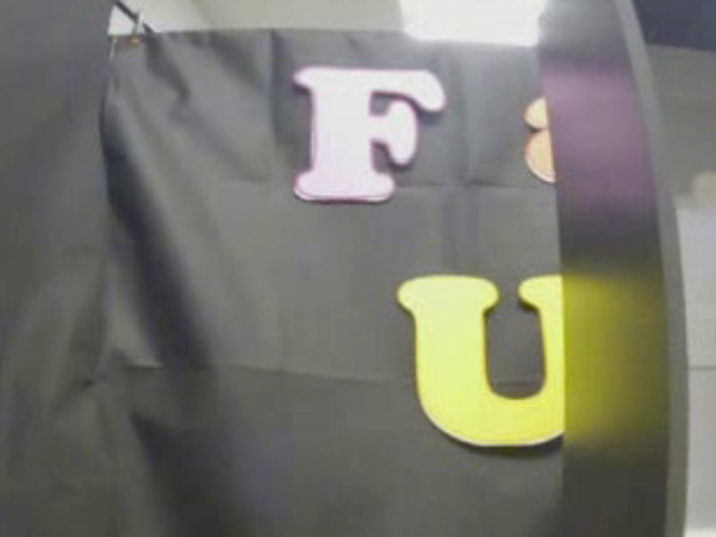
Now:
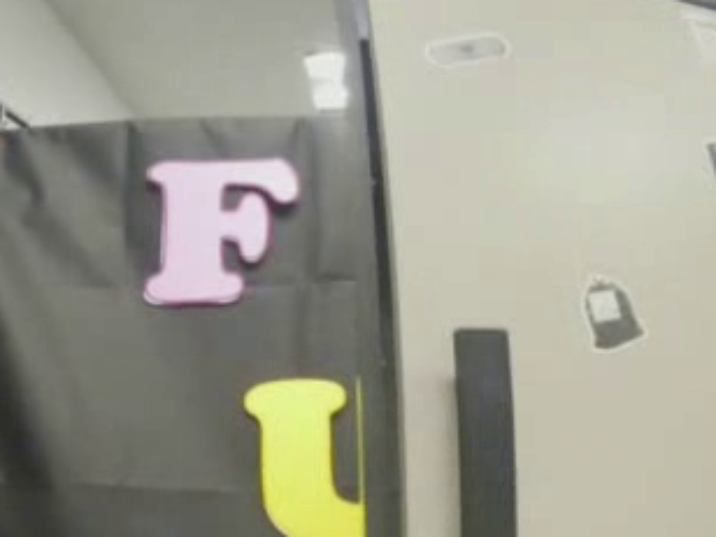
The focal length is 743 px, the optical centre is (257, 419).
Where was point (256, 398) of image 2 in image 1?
[410, 293]
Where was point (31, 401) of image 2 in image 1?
[186, 289]
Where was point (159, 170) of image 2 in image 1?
[306, 75]
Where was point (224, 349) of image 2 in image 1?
[376, 245]
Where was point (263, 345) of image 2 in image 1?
[415, 242]
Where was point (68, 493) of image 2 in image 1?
[225, 384]
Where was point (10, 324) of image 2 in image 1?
[163, 213]
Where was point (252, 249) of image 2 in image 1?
[401, 153]
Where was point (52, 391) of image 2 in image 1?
[207, 281]
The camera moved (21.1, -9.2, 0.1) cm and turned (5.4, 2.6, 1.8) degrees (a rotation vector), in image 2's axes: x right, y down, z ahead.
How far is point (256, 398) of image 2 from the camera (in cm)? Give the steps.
Same point in image 1: (410, 293)
Lens distortion: too large to triangulate
Estimated depth ≈ 129.0 cm
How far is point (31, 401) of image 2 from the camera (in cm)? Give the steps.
Same point in image 1: (186, 289)
Lens distortion: too large to triangulate
Estimated depth ≈ 125.3 cm
